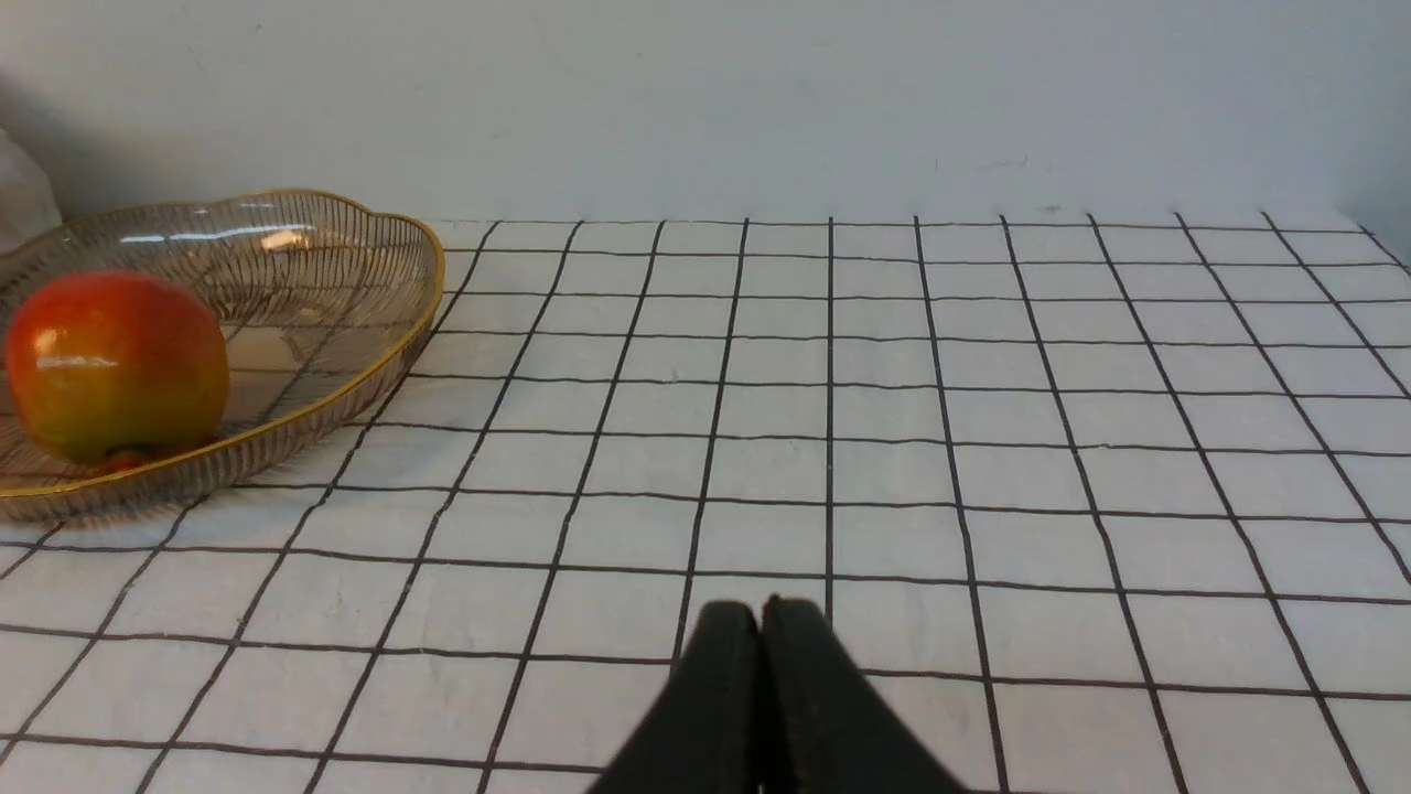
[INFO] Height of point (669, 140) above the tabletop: 1.8 inches
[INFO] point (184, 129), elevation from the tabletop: 2.3 inches
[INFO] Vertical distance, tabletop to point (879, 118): 2.2 inches
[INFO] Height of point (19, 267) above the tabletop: 1.6 inches
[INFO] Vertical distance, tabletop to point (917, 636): 0.0 inches
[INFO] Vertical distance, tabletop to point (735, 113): 2.4 inches
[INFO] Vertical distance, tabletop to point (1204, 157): 1.1 inches
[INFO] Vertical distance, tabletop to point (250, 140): 2.0 inches
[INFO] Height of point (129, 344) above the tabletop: 2.5 inches
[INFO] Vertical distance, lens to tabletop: 9.5 inches
